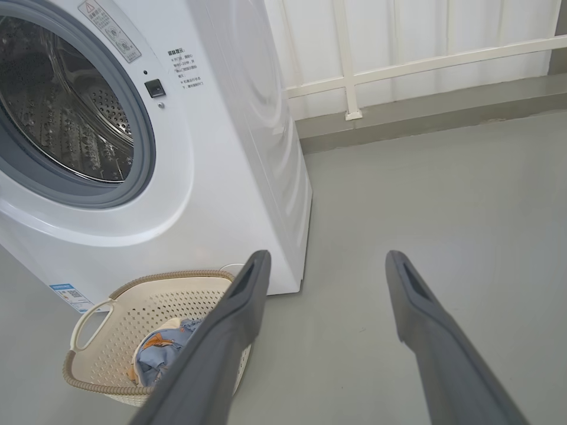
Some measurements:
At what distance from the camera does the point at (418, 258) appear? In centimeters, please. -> 61.4 cm
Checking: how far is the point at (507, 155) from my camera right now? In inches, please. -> 32.1 in
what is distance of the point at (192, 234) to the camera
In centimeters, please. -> 54.9 cm
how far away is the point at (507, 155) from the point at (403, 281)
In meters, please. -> 0.998 m
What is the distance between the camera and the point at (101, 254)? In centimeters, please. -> 61.7 cm
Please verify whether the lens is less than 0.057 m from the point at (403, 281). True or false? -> False
